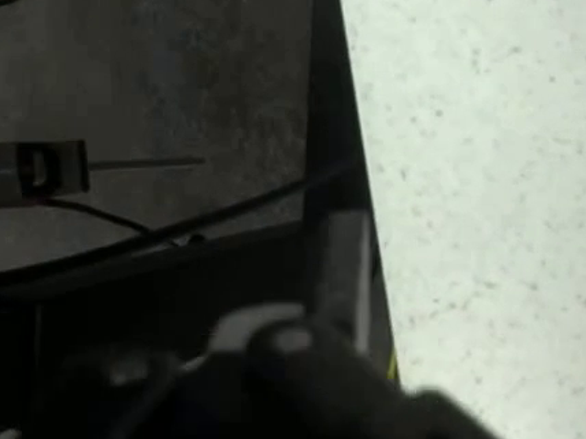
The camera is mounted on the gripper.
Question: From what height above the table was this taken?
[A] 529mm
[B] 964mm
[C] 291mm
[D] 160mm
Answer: C

